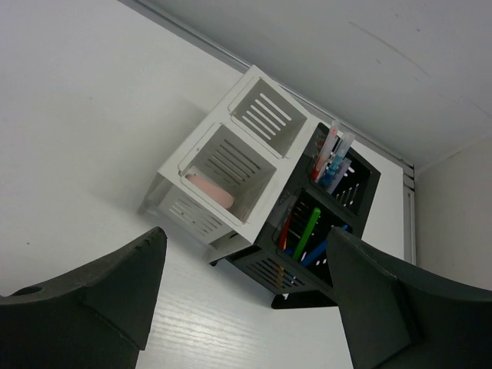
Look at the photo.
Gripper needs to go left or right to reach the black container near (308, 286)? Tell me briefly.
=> Right, as far as I can tell.
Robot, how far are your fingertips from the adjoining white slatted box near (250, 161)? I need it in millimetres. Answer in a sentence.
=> The fingertips are 188 mm from the adjoining white slatted box near (250, 161).
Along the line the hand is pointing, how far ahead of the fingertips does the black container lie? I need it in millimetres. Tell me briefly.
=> Looks like 51 mm.
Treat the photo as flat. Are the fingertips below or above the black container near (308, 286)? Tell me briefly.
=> The fingertips appear above the black container near (308, 286) in the photo.
